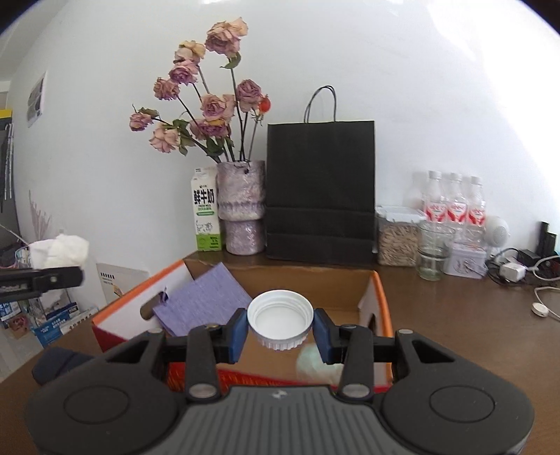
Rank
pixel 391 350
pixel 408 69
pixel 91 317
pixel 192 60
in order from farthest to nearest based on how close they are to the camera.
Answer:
pixel 408 69, pixel 192 60, pixel 91 317, pixel 391 350

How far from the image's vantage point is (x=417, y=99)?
1.701 feet

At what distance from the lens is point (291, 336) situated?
0.131 m

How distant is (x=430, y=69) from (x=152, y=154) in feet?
3.036

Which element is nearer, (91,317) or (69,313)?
(91,317)

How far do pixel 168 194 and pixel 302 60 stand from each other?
614mm

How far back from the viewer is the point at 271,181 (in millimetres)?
600

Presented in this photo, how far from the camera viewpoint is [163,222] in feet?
2.874

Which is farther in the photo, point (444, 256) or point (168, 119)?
point (168, 119)

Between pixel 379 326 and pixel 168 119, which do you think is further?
pixel 168 119

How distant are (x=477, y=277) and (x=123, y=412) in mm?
651

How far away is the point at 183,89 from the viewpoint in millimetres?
693

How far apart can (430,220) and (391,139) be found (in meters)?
0.227

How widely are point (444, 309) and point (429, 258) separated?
142mm

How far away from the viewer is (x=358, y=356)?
0.073 m

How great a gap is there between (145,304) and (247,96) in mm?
446

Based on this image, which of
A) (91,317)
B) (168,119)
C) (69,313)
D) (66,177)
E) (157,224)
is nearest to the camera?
(91,317)

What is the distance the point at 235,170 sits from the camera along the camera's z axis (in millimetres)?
602

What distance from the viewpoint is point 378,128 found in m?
0.578

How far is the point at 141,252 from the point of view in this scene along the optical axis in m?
0.961

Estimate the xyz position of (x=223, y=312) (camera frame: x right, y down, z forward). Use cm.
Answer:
(-8.6, 9.0, 38.0)

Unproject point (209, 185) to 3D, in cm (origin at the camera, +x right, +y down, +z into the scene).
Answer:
(-19.2, -18.3, 67.3)

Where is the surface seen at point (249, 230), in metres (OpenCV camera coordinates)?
(-0.079, -0.059, 0.671)
